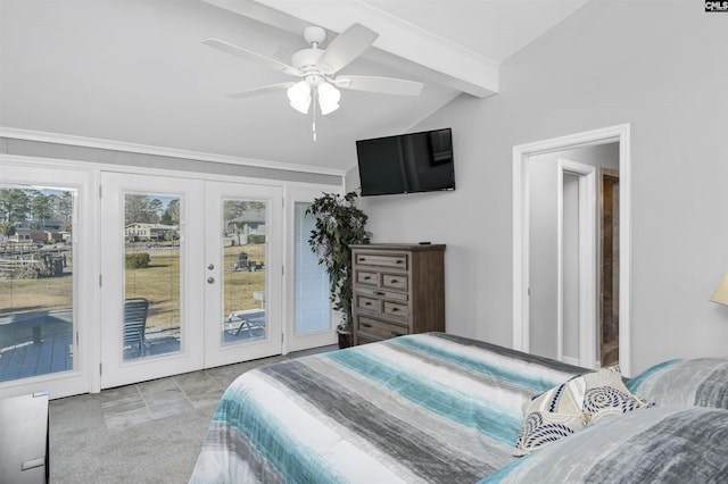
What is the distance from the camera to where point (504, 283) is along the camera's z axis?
128 inches

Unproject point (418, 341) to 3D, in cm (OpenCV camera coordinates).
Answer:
(31, 57, 236)

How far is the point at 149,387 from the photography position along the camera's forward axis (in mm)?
3619

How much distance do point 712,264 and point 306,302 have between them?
368cm

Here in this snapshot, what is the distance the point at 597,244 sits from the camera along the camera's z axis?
403cm

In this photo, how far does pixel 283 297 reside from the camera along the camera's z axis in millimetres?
4578

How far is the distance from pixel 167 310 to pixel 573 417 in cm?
366

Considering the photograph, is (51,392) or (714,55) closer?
(714,55)

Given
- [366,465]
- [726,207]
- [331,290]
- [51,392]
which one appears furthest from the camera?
[331,290]

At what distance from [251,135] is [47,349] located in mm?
2450

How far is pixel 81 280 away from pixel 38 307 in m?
0.35

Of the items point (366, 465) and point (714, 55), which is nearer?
point (366, 465)

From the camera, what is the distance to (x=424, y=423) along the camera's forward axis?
4.48 feet

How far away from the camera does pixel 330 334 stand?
16.5 feet

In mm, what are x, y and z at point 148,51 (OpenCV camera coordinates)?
(-1328, -1174, 2543)

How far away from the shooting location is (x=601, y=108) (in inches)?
105

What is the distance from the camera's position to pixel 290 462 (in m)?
1.26

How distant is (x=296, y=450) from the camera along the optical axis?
1269 mm

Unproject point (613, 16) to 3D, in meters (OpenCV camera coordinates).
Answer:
(1.57, -1.42, 2.59)

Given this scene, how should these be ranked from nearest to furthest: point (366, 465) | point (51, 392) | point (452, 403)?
point (366, 465) < point (452, 403) < point (51, 392)

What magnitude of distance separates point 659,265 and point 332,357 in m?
1.98

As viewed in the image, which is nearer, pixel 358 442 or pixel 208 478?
pixel 358 442

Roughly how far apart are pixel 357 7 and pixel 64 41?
1.70 meters
